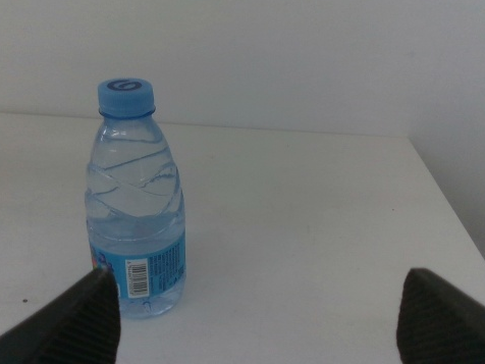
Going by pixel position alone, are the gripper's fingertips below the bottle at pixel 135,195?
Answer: yes
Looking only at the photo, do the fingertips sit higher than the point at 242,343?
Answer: yes
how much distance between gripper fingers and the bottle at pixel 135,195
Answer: 0.183 m
